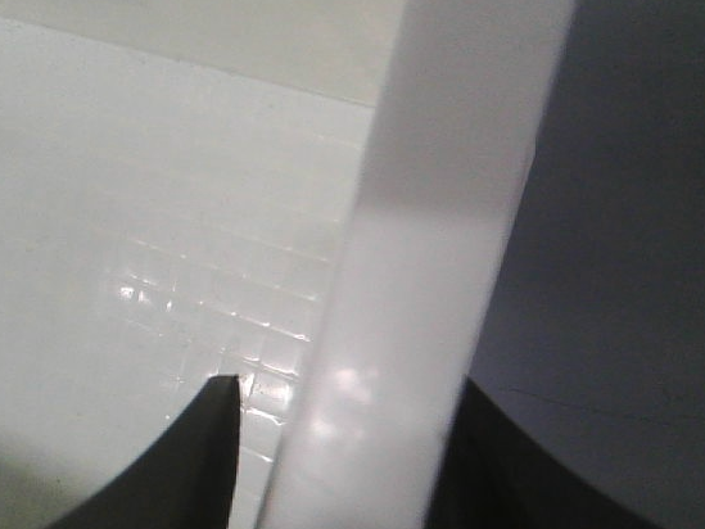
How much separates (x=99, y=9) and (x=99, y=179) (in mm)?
81

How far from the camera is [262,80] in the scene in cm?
29.1

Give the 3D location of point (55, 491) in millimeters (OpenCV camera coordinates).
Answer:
(-139, 106, 300)

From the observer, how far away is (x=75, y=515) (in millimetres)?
74

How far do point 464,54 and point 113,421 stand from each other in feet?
0.894

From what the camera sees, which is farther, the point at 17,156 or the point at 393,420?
the point at 17,156

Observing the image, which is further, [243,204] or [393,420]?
[243,204]

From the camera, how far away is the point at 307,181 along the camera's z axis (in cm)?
28.9

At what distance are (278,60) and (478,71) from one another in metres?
0.194

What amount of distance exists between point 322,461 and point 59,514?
26.2cm

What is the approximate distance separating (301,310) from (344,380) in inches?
8.14

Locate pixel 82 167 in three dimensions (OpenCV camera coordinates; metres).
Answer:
(-0.134, -0.048, 0.314)

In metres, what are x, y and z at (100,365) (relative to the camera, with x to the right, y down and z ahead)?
(-0.120, 0.048, 0.304)

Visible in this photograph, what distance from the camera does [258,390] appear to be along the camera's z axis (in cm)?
28.4

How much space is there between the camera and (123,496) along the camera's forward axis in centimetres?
7.7

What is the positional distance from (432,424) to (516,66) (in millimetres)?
45

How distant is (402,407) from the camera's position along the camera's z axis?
0.080 metres

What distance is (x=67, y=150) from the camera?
1.039 ft

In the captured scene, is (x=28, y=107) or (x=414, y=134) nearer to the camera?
(x=414, y=134)

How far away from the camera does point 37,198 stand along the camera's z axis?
1.048 ft

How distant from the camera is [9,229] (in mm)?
322
